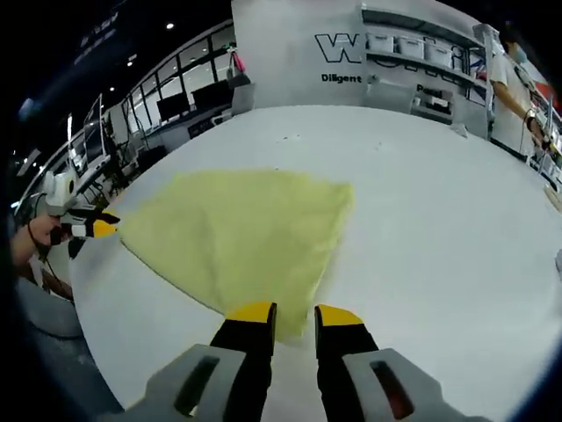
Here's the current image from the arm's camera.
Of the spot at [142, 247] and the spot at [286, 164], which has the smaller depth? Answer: The spot at [142, 247]
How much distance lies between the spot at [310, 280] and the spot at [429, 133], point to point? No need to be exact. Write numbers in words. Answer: Sixty-six centimetres
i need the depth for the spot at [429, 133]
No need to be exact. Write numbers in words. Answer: Forty-six centimetres
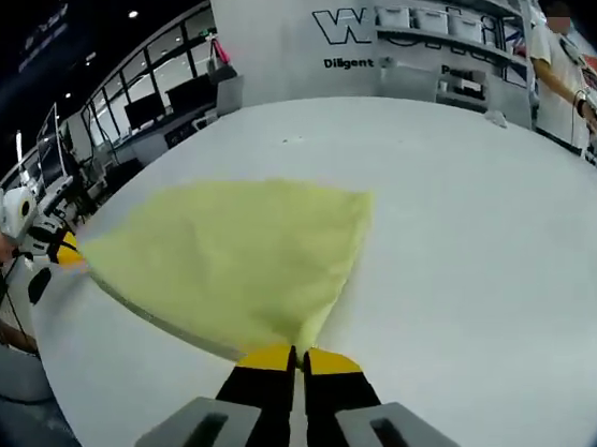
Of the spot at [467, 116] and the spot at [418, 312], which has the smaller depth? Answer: The spot at [418, 312]
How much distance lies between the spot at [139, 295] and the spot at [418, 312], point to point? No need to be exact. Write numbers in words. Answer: Twenty-five centimetres
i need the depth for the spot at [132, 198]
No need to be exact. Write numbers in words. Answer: Forty-one centimetres
